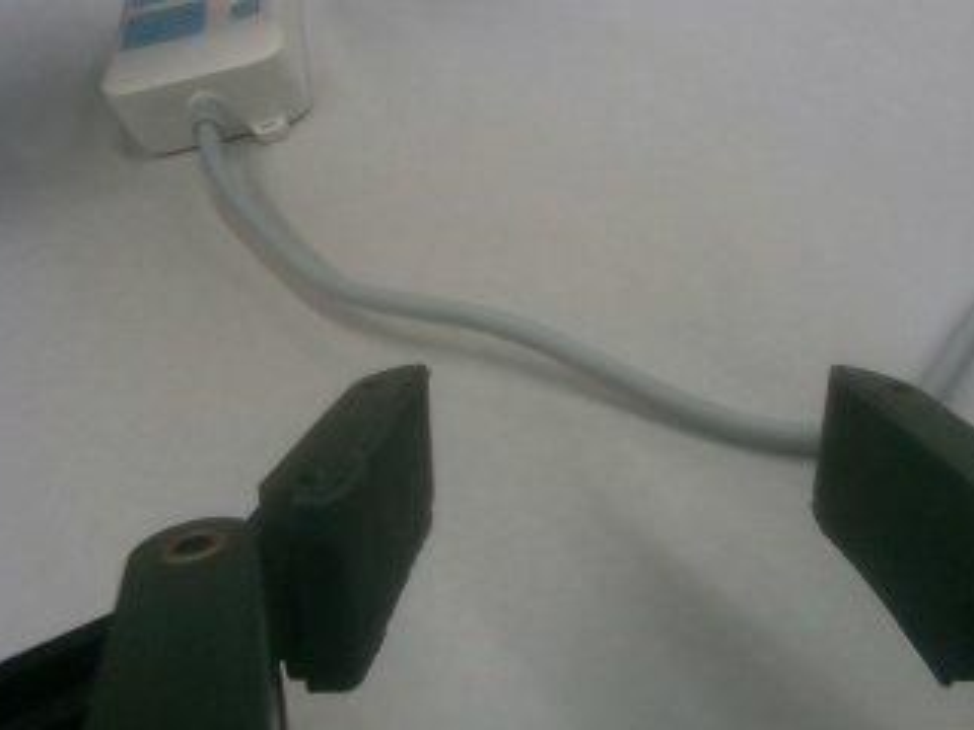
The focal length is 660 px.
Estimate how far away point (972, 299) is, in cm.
18.5
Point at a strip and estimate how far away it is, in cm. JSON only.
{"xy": [205, 59], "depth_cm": 25.1}
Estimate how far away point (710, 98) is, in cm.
25.3
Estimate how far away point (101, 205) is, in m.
0.249
